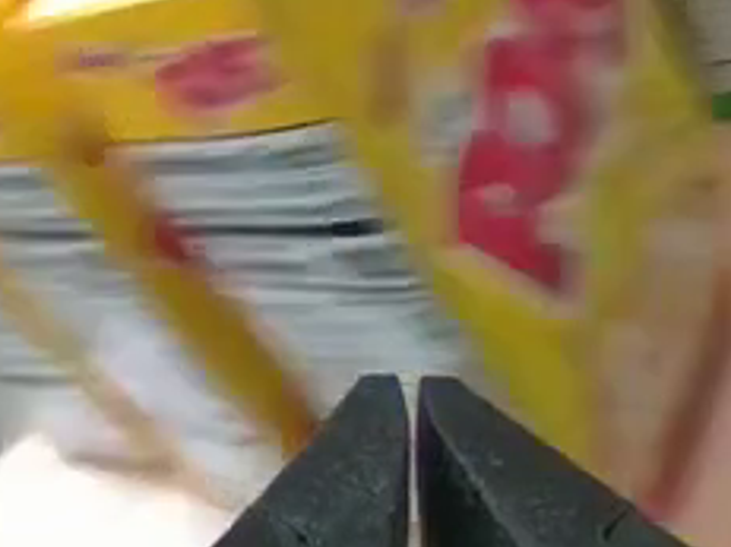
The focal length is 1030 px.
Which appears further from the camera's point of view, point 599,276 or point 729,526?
point 729,526

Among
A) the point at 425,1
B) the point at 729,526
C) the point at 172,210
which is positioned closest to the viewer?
the point at 425,1

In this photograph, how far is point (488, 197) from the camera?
0.411 ft

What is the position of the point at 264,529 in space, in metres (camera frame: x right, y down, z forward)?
(-0.007, 0.018, 0.071)

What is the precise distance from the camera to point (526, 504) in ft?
0.250

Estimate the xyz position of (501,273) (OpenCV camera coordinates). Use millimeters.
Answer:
(17, 0, 128)

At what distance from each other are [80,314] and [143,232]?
30mm

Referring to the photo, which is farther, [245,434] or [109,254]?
[245,434]

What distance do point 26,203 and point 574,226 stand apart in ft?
0.256

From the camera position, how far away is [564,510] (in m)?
0.075

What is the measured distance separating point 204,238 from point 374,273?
0.087ft

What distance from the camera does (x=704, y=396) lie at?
0.176 metres

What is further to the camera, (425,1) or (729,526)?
(729,526)

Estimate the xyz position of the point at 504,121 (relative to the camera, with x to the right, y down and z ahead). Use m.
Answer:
(0.017, -0.019, 0.127)

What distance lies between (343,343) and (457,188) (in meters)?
0.031

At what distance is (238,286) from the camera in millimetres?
143

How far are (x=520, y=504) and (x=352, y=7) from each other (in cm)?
5.4

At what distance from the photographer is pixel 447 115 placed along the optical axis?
11.9cm

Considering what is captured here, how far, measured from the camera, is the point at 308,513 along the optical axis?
73 mm

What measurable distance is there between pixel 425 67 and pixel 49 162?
0.055 metres

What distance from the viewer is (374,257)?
122 mm

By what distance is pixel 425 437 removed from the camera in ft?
0.305

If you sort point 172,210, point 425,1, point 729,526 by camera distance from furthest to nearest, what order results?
point 729,526
point 172,210
point 425,1
